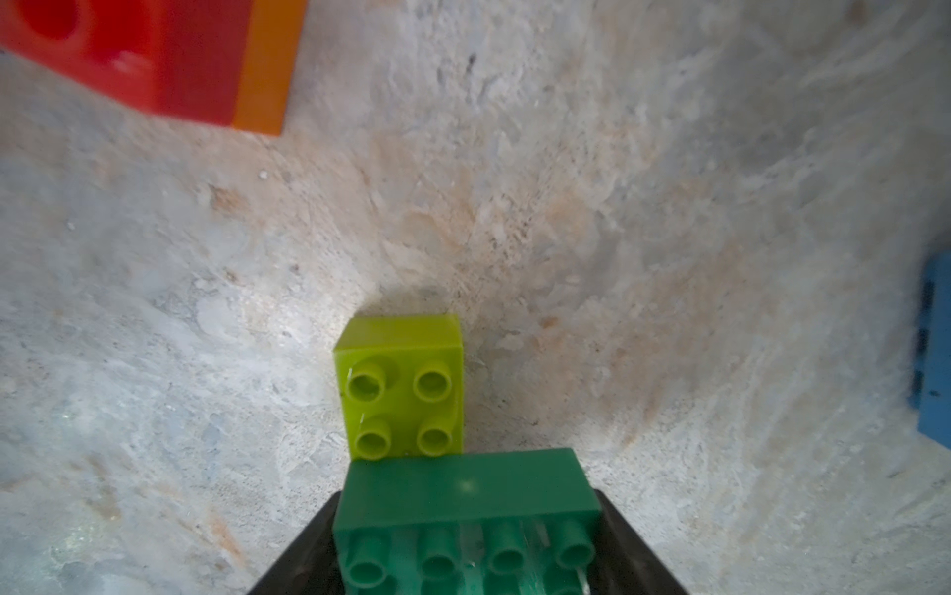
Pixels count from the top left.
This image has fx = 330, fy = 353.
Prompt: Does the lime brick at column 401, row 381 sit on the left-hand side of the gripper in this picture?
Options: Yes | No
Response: Yes

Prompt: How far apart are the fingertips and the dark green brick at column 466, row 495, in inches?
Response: 0.7 in

